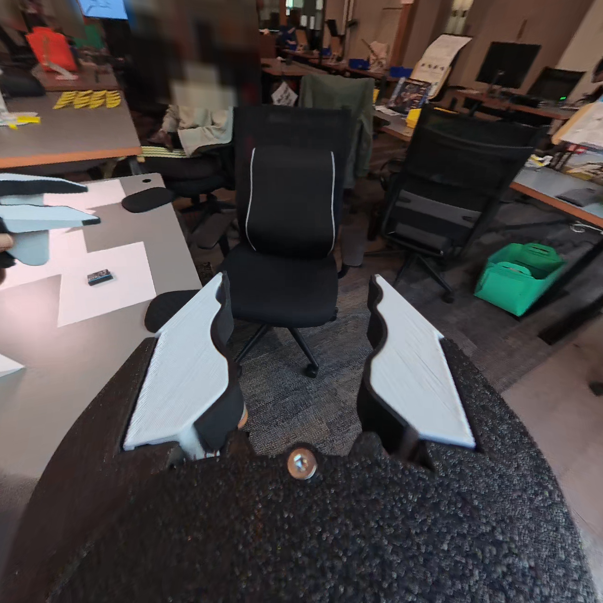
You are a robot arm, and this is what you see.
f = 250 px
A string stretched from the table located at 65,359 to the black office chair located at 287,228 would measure 31.8 inches.
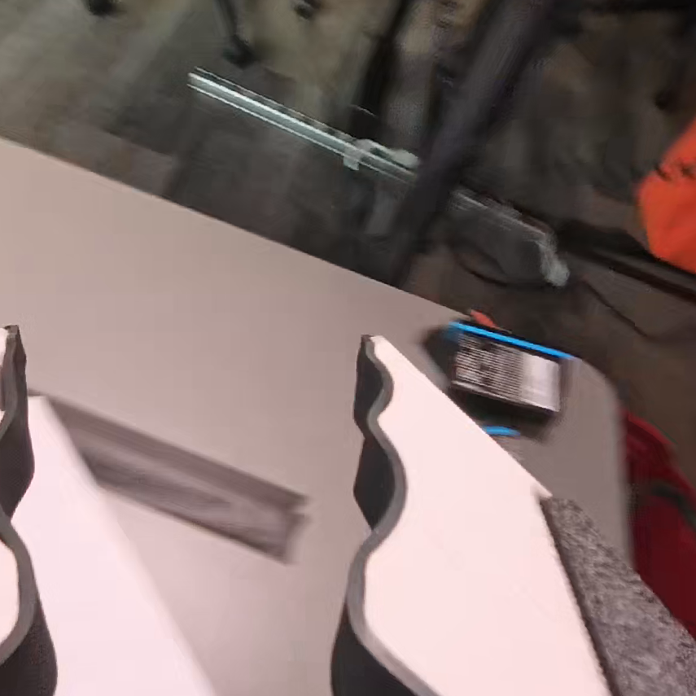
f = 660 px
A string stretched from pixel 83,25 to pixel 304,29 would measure 25.5 inches.
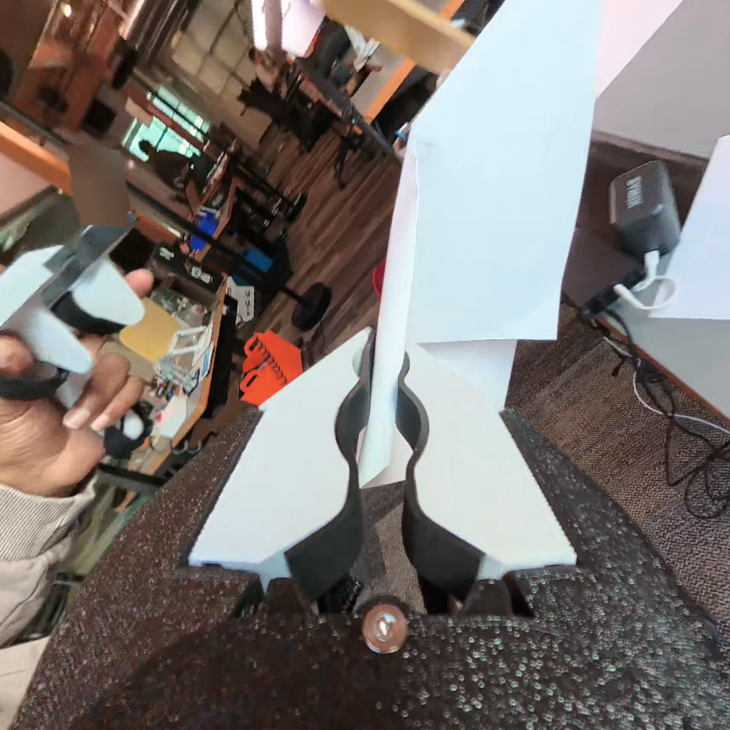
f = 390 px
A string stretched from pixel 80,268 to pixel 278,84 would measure 189.1 inches.
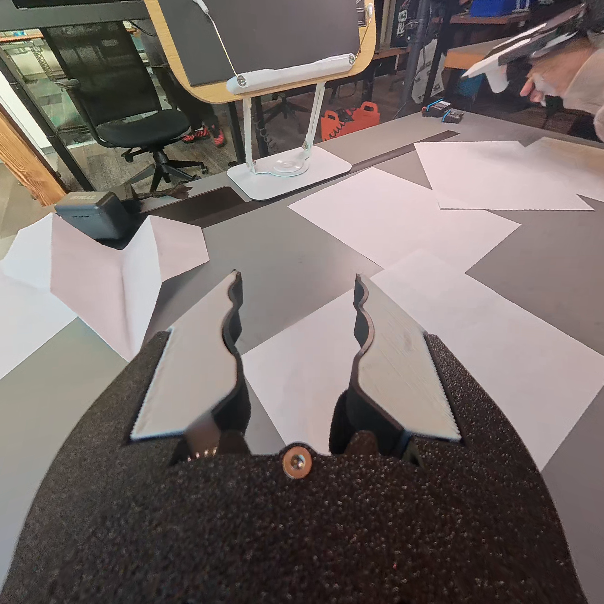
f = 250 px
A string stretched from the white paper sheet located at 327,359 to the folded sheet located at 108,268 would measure 12.4 inches.
